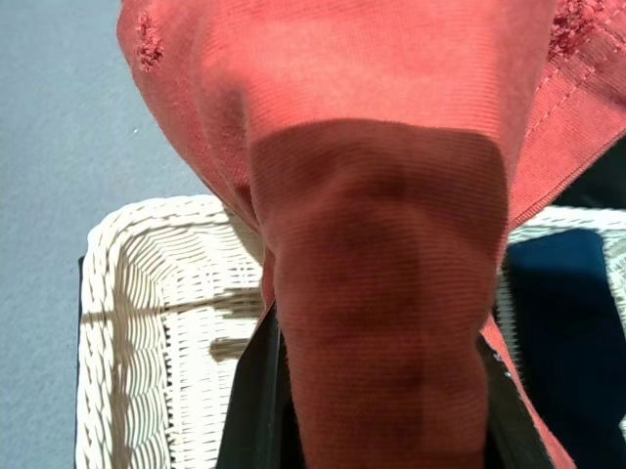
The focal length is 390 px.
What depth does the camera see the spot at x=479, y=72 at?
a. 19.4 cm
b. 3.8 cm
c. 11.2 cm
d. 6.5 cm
d
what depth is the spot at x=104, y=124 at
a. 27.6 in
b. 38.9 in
a
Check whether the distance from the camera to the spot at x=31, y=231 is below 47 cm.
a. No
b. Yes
a
